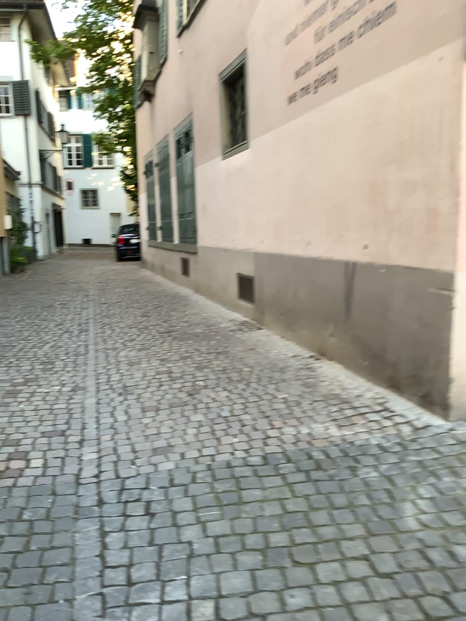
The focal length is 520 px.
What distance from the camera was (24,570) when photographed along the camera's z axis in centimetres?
192

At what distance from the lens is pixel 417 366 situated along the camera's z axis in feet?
11.0

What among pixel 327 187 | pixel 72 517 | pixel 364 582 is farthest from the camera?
pixel 327 187

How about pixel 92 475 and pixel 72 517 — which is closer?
pixel 72 517

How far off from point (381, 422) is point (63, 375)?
2622mm

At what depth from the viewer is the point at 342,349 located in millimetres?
4281

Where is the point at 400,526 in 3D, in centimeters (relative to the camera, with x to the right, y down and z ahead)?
(69, 91, 211)

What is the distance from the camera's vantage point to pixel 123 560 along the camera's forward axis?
199 centimetres

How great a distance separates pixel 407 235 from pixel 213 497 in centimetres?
208

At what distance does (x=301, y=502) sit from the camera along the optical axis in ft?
7.68

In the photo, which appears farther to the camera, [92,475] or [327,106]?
[327,106]

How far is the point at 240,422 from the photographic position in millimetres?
3305

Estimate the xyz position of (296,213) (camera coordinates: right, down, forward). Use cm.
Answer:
(61, -86, 494)

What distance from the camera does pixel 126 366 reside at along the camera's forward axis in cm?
462

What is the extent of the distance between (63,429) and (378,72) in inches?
126

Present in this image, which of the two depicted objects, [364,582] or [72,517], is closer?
[364,582]

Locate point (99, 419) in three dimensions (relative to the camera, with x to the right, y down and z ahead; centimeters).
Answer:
(-88, 77, 341)

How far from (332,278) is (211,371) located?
4.28ft

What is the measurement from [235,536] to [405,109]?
2754mm

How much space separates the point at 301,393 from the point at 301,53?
3.06m

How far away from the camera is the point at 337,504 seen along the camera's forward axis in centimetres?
230

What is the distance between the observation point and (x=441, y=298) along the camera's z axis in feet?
10.3

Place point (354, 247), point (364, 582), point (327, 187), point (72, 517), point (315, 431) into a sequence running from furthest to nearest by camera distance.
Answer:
point (327, 187)
point (354, 247)
point (315, 431)
point (72, 517)
point (364, 582)
